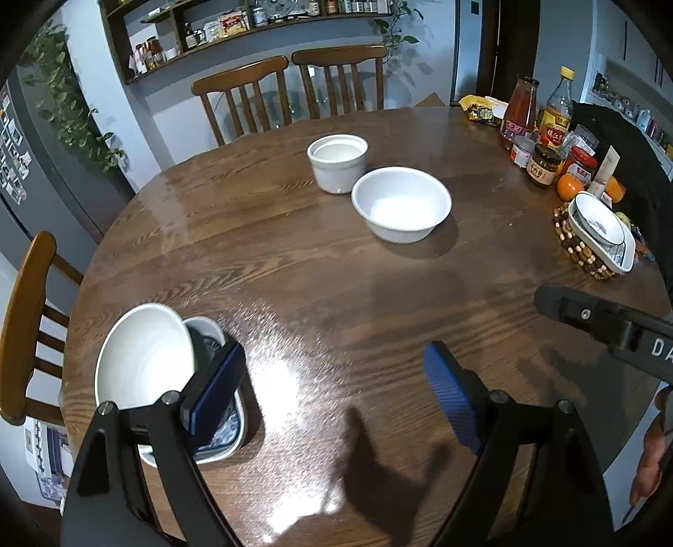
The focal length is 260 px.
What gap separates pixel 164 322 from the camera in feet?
0.676

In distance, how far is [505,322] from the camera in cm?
22.9

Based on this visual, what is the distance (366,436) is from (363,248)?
20.2 centimetres

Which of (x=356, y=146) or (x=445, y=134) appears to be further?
(x=445, y=134)

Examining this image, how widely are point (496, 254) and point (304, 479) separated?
1.051 feet

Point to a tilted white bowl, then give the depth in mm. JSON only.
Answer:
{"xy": [143, 358], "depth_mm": 213}

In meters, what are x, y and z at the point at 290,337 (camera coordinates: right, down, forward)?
(-0.047, 0.061, 0.245)

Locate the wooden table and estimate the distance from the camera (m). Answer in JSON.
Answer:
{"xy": [295, 274], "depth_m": 0.288}

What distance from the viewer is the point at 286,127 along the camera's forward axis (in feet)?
1.719

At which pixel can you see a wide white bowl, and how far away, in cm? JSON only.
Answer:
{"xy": [402, 204], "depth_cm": 32.8}

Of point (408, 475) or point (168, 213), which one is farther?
point (168, 213)

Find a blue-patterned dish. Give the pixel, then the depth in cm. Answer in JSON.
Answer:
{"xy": [227, 438], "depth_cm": 18.1}

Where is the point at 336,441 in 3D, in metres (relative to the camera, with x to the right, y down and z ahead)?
(-0.001, 0.140, 0.186)

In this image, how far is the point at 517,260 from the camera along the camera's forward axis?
27.0 centimetres

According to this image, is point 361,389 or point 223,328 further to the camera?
point 223,328

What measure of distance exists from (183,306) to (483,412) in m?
0.319

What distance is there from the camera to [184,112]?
3.164 feet

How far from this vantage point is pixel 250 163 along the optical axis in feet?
1.455

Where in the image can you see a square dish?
(628, 254)

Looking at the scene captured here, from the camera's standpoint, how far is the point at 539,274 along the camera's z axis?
255mm

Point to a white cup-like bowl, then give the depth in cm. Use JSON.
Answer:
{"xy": [337, 162], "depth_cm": 30.3}

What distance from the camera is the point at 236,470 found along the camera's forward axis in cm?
17.1

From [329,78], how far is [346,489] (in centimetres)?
131.2
